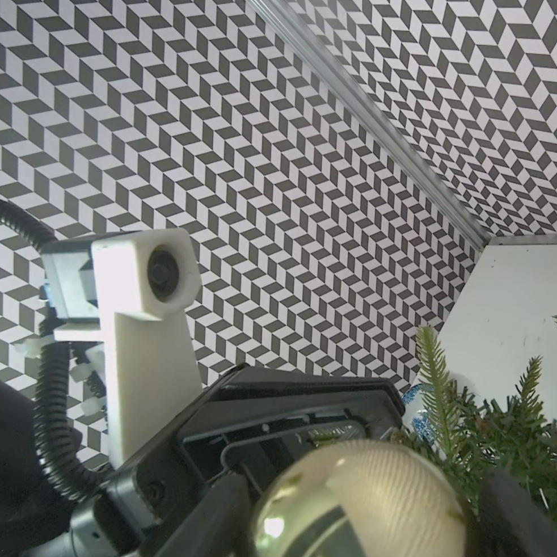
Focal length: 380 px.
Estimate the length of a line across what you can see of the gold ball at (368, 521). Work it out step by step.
True size ≈ 4.4 cm
Opposite edges: (252, 521), (471, 521)
Apparent size = 471 - 252 = 219 px
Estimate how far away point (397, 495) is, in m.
0.074
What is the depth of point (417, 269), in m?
0.812
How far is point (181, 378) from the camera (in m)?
0.167
